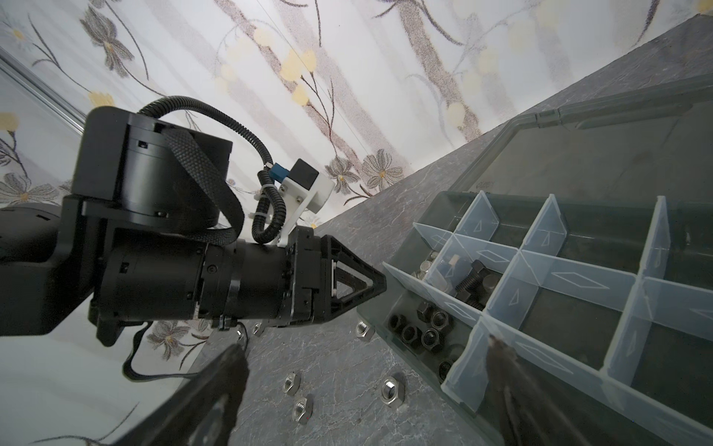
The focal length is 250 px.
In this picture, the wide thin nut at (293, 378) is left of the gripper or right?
Left.
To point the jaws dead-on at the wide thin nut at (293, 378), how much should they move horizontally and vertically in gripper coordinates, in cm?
10.1 cm to the left, 27.3 cm down.
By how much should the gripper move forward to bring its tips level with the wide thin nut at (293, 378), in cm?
16.3 cm.
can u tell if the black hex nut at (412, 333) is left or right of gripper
Right.
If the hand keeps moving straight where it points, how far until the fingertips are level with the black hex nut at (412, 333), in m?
0.138 m.
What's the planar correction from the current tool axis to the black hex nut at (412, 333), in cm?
5.6 cm to the right, 15.7 cm down.
